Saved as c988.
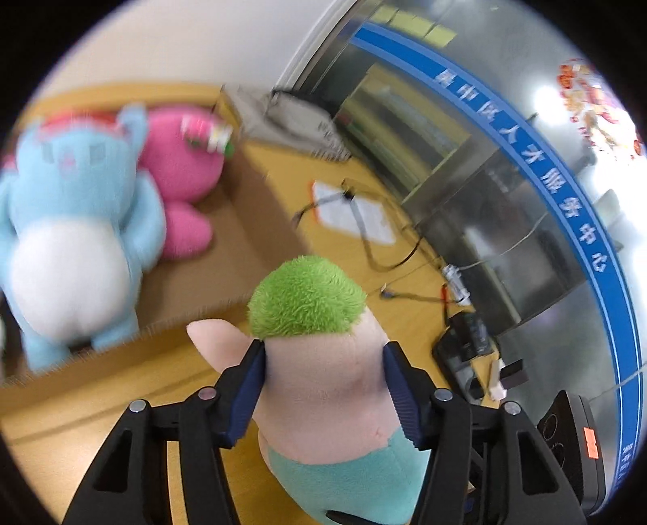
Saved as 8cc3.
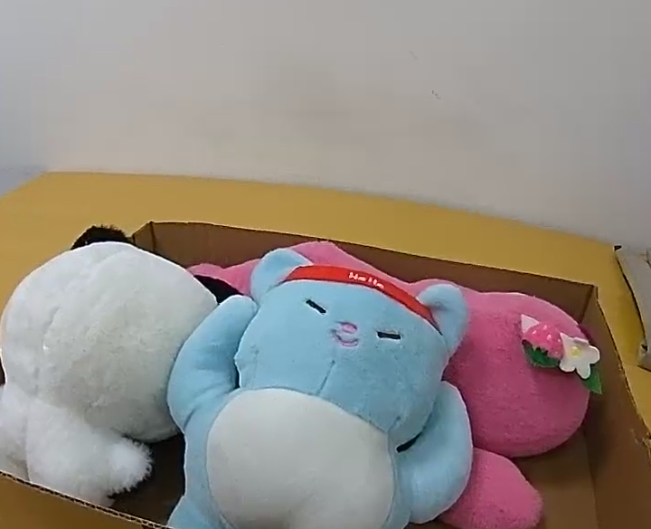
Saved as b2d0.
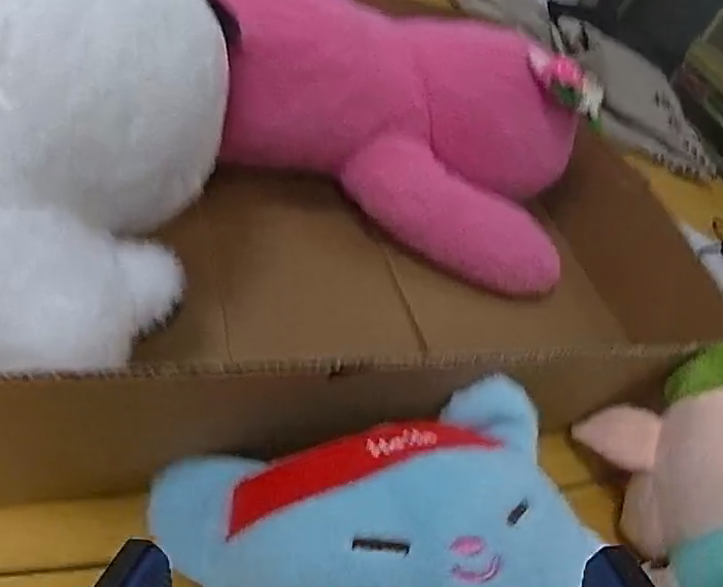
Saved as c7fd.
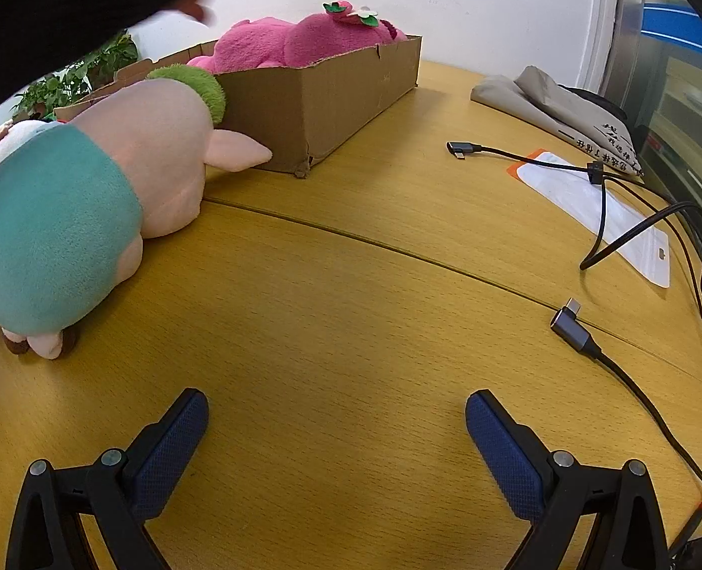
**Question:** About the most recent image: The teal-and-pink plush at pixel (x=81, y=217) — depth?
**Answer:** approximately 87 mm

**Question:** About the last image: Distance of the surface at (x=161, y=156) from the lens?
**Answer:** approximately 122 mm

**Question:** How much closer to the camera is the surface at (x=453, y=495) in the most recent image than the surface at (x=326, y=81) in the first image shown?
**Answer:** 602 mm

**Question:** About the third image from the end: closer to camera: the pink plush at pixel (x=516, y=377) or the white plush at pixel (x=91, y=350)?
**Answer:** the white plush

